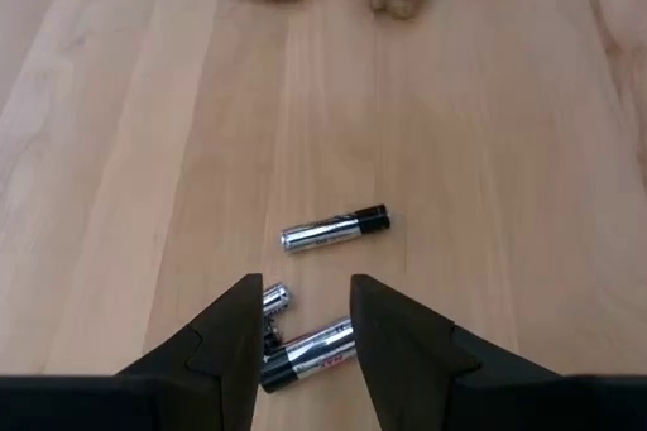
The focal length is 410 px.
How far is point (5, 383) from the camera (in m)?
0.03
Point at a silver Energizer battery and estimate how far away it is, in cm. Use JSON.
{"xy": [321, 349], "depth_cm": 14.2}
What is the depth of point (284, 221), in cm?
17.5
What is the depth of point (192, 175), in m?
0.20
